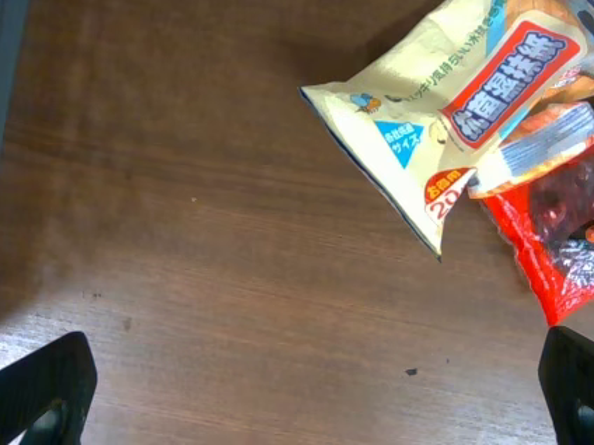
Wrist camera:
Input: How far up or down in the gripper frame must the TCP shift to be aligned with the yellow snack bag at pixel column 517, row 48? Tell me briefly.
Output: You'd move 0.03 m up.
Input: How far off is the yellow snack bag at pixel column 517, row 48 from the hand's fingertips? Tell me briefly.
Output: It measures 0.25 m.
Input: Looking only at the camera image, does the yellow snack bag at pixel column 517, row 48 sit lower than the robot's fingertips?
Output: No.
